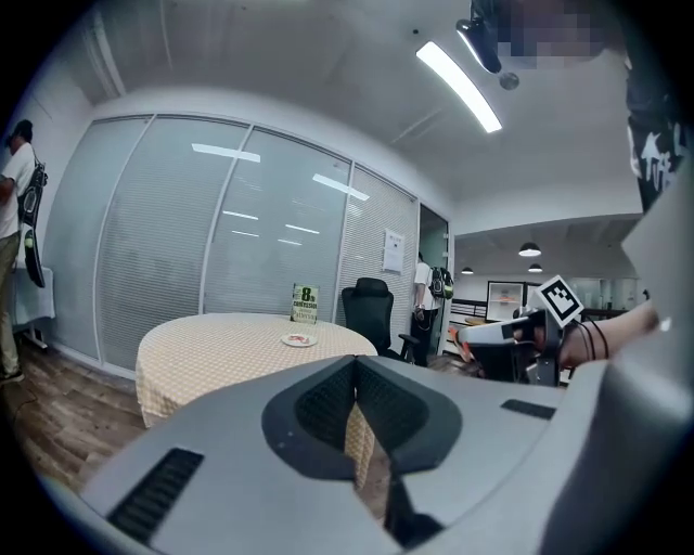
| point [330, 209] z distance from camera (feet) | 5 |
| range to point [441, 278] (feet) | 6 |
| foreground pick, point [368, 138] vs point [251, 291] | point [251, 291] |
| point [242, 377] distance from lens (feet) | 1 |
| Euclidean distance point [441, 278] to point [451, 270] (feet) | 3 |
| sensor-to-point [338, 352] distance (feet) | 2 |
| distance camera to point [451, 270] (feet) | 8 |
